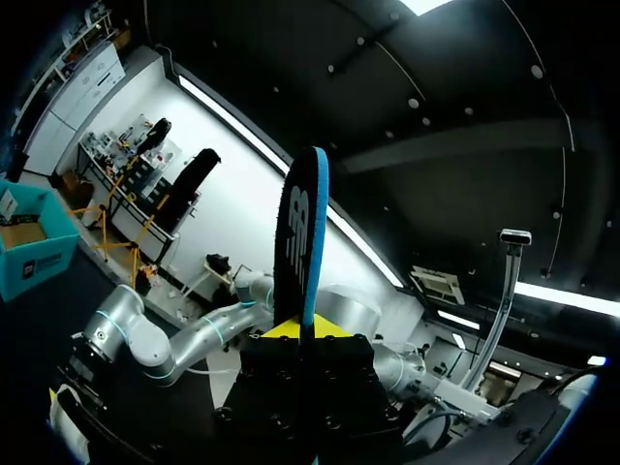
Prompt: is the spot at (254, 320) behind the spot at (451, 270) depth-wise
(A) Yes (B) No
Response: B

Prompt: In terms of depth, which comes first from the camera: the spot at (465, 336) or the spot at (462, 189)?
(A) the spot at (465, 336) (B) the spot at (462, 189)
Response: B

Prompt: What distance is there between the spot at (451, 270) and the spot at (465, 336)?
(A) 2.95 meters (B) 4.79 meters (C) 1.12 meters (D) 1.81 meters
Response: A

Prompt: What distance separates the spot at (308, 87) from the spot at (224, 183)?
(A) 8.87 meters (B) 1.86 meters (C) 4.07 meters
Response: B

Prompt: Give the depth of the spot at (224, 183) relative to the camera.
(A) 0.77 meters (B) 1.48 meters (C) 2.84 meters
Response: C

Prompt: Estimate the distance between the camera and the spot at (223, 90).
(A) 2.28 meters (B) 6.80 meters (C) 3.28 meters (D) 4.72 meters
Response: A

